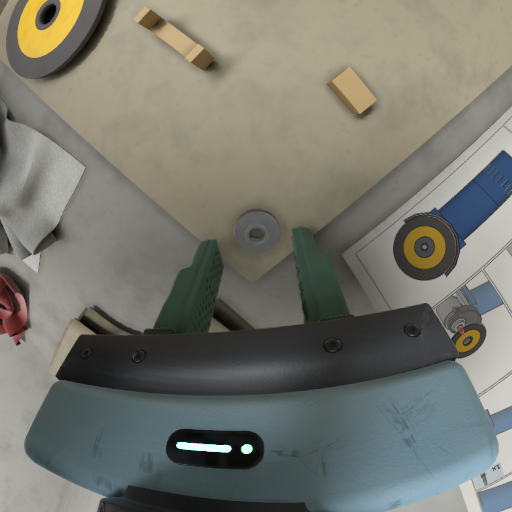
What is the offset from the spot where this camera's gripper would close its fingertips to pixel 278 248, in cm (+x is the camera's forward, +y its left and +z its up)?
(3.1, -1.6, 0.1)

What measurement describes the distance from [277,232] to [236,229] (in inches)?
1.06

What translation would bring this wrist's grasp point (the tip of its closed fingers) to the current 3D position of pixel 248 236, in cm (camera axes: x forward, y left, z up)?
(1.7, 0.5, 0.8)

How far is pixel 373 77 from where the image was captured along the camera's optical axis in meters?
0.120

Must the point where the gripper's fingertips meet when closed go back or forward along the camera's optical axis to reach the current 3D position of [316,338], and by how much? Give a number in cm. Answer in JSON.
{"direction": "back", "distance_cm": 9.3}

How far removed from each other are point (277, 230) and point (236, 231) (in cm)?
2.7

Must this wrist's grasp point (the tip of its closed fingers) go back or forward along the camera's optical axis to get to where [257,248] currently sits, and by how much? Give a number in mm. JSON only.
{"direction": "forward", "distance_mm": 24}

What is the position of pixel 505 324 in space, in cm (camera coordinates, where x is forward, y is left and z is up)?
(10.2, -14.9, -4.1)

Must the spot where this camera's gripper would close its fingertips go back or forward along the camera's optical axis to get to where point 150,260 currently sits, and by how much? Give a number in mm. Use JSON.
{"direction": "forward", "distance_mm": 54}

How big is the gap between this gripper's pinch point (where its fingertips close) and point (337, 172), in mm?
70

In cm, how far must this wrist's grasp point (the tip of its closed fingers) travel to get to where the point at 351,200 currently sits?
7.1

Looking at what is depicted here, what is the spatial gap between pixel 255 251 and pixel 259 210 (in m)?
0.029

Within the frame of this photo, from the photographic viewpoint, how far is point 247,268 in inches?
7.59

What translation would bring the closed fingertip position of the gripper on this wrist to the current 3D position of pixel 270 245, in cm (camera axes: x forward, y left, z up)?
(2.3, -1.0, 0.3)

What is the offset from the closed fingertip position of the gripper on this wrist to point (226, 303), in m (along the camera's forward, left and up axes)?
(0.074, 0.026, -0.046)

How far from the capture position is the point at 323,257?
0.112 m

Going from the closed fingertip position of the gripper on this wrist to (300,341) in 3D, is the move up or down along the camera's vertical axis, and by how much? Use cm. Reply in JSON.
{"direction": "down", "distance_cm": 2.5}

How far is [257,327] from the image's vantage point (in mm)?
241

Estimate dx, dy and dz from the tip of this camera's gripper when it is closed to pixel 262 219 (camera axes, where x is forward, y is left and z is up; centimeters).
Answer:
(1.3, -0.4, 1.9)

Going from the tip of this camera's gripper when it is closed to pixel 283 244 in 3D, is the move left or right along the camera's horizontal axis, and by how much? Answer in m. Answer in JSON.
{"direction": "right", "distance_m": 0.019}
